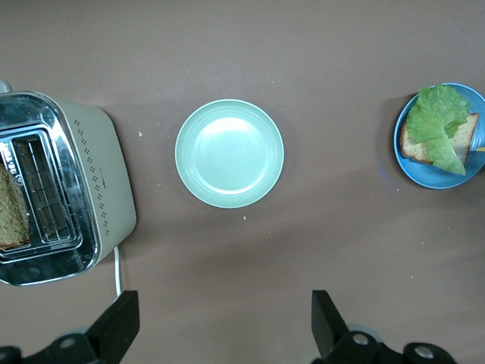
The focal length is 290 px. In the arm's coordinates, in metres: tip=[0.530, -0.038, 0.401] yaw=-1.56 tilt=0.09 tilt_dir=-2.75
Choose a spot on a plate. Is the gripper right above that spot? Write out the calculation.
Plate: pixel (229, 151)
Where the gripper would land: (232, 182)
Gap right in the image: about -0.002 m
Gap up in the image: about 0.059 m
Image right, in the arm's axes = (cos(yaw), sin(yaw)) = (cos(-1.56), sin(-1.56)) = (0.011, -1.000)
Image up, in the arm's axes = (-sin(yaw), cos(yaw)) = (1.000, 0.011)
Move = gap right * image right + gap up * image up = -0.002 * (0.011, -1.000) + 0.059 * (1.000, 0.011) = (0.059, 0.003) m
Goal = tip + move = (0.530, -0.038) + (0.059, 0.003) = (0.589, -0.035) m
Length of the move = sqrt(0.059^2 + 0.003^2) = 0.059 m
Lined up (within 0.02 m)? 0.059 >= 0.02, so no
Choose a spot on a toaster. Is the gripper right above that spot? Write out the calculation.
Toaster: pixel (63, 159)
Where the gripper would land: (232, 182)
Gap right in the image: about -0.211 m
Gap up in the image: about 0.063 m
Image right, in the arm's axes = (cos(yaw), sin(yaw)) = (cos(-1.56), sin(-1.56)) = (0.011, -1.000)
Image up, in the arm's axes = (-sin(yaw), cos(yaw)) = (1.000, 0.011)
Move = gap right * image right + gap up * image up = -0.211 * (0.011, -1.000) + 0.063 * (1.000, 0.011) = (0.061, 0.212) m
Goal = tip + move = (0.530, -0.038) + (0.061, 0.212) = (0.591, 0.174) m
Length of the move = sqrt(0.061^2 + 0.212^2) = 0.221 m
Lined up (within 0.02 m)? 0.221 >= 0.02, so no
